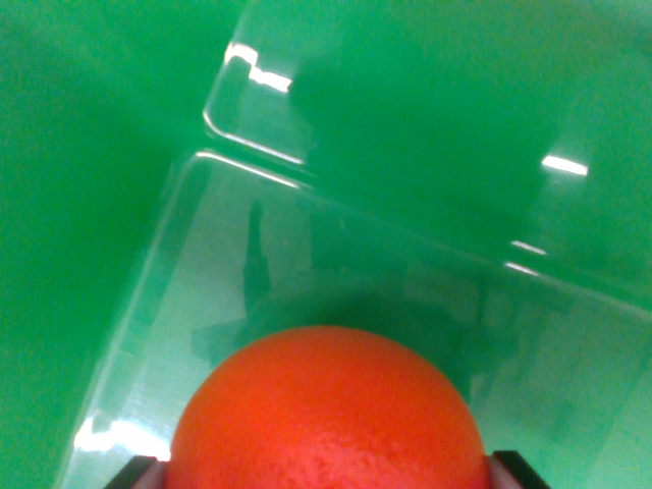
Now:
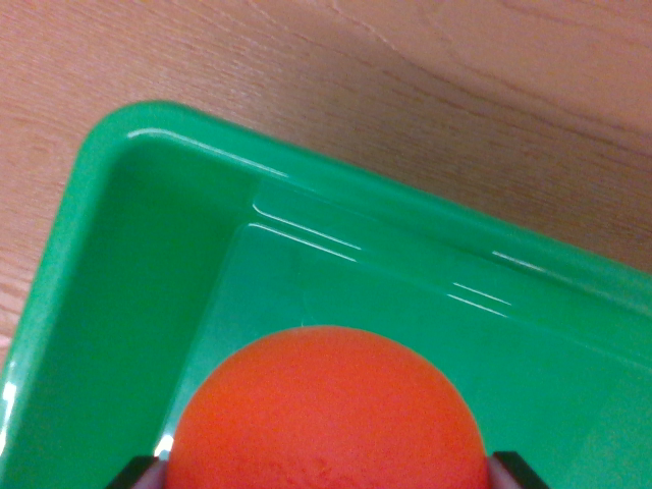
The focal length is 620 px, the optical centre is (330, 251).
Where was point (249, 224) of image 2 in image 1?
[196, 153]
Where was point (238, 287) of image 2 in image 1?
[180, 265]
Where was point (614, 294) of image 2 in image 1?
out of view
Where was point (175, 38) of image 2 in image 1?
out of view
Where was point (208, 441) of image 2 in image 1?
moved
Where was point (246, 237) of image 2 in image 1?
[192, 178]
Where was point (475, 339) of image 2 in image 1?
[595, 359]
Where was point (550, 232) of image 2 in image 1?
out of view
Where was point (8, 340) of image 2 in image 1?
out of view
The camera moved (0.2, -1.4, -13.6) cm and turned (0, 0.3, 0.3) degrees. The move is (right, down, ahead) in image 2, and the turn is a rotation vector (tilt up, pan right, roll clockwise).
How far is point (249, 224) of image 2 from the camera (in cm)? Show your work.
In image 1: (196, 153)
Lens distortion: small
Without the rotation = (196, 153) rotated by (0, -0.3, -0.3) degrees = (192, 154)
Disparity in y = 154 - 224 = -70 px
Pixels from centre = 154 - 251 = -97 px
Depth = (focal length × move down - pixels from centre × move ahead) / disparity = (620 × (-1.4) - (-97) × (-13.6)) / (-70) = (-868 - 1319.2) / (-70) = -2187.2 / (-70) = 31.2 cm
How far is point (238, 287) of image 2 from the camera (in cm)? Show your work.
In image 1: (180, 265)
Lens distortion: small
Without the rotation = (180, 265) rotated by (0, -0.3, -0.3) degrees = (177, 266)
Disparity in x = 177 - 238 = -61 px
Pixels from centre = 177 - 330 = -153 px
Depth = (focal length × move right - pixels from centre × move ahead) / disparity = (620 × 0.2 - (-153) × (-13.6)) / (-61) = (124 - 2080.8) / (-61) = -1956.8 / (-61) = 32.1 cm
